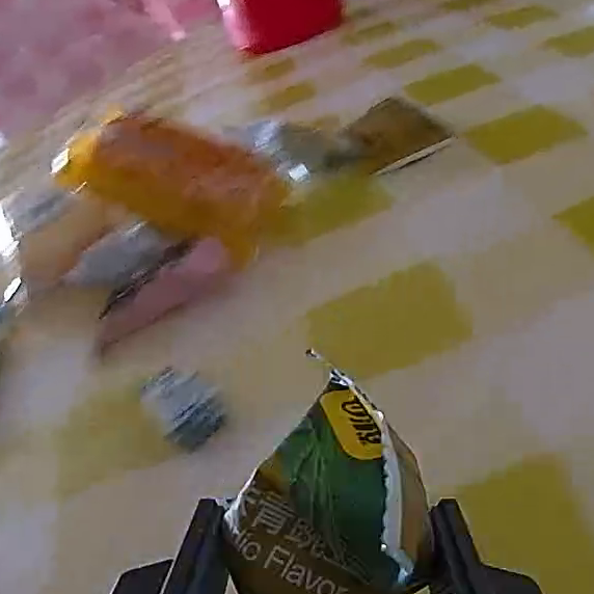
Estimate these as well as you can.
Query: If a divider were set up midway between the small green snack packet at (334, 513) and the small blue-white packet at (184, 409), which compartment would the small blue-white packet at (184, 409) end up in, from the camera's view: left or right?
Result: left
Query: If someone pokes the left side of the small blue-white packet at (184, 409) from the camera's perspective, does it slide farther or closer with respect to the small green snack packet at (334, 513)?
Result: closer
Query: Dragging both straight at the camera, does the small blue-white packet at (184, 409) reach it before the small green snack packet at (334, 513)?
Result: no
